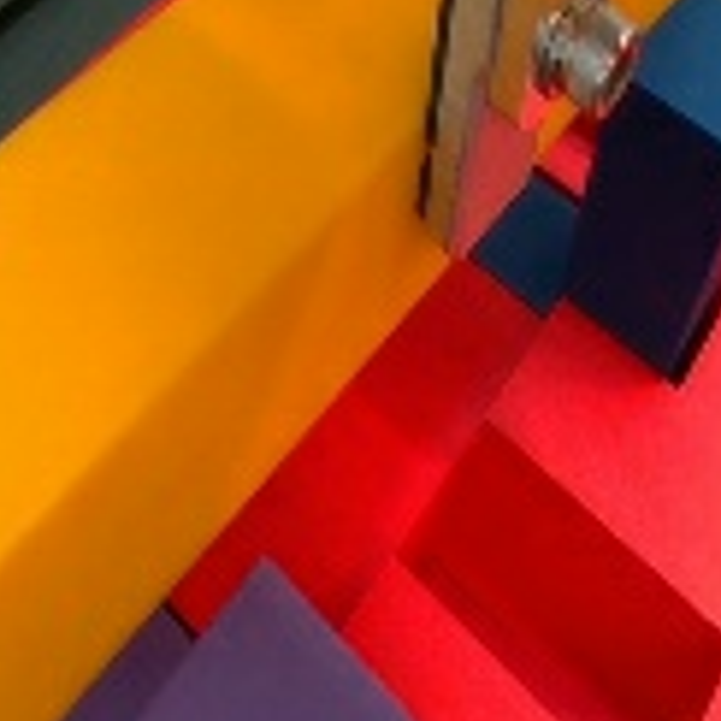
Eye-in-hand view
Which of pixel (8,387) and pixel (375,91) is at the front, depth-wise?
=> Pixel (8,387).
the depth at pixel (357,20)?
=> 5.2 inches.
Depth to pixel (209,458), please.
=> 4.6 inches.
